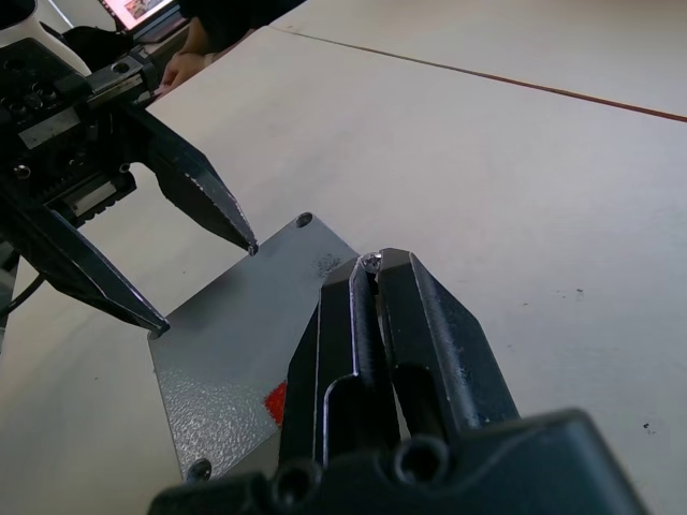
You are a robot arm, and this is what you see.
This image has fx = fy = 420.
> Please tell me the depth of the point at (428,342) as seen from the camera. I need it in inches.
2.5 in
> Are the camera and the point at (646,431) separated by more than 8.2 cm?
yes
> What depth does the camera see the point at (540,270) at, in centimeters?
16.5 cm
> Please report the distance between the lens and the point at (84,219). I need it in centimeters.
17.1 cm
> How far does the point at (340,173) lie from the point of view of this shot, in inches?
10.4 in
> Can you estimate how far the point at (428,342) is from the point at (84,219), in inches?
6.4 in
